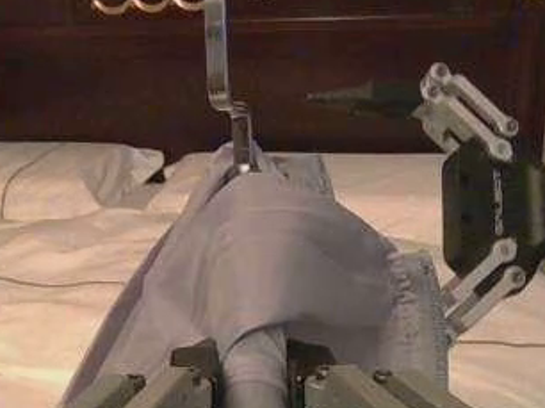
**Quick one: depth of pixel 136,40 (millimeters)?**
about 1839 mm

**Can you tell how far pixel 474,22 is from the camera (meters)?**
about 1.669 m

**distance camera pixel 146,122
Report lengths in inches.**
about 75.3 in

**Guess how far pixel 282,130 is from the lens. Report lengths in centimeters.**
about 184.2 cm

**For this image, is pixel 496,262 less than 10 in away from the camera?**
no

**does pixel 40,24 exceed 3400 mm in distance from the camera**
no

